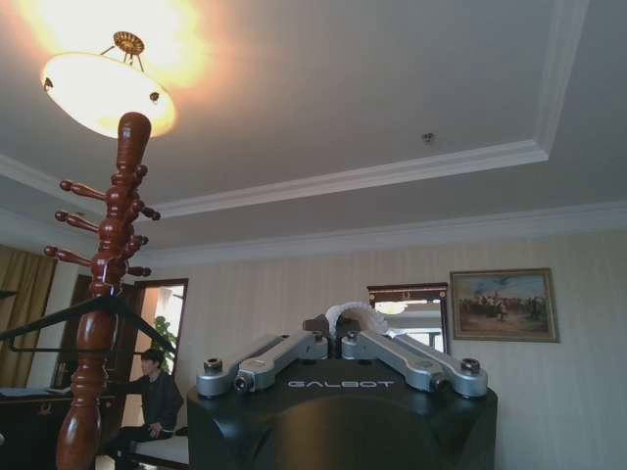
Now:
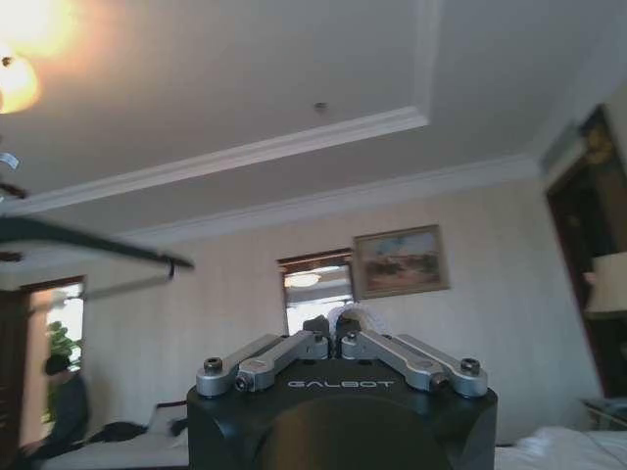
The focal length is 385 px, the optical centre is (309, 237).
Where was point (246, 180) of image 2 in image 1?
[344, 205]
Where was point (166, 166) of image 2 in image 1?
[270, 187]
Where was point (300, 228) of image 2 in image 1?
[393, 256]
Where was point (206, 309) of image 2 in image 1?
[292, 326]
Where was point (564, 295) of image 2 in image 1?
out of view
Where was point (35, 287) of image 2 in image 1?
[148, 283]
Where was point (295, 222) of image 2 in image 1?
[389, 250]
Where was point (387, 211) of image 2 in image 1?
[490, 247]
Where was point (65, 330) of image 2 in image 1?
[167, 325]
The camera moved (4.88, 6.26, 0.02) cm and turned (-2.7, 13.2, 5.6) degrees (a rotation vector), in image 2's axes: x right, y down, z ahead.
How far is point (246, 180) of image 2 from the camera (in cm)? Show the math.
Same point in image 1: (344, 205)
Lens distortion: small
With the camera's turn undone = (344, 205) rotated by (2.7, -13.2, -5.6) degrees = (251, 187)
Parallax in y = 187 − 180 = 7 px, too small to triangulate
Estimated depth ≈ 340.6 cm
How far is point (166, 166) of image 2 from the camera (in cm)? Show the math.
Same point in image 1: (270, 187)
Lens distortion: small
With the camera's turn undone = (270, 187) rotated by (2.7, -13.2, -5.6) degrees = (170, 174)
Parallax in y = 174 − 166 = 8 px, too small to triangulate
Estimated depth ≈ 321.7 cm
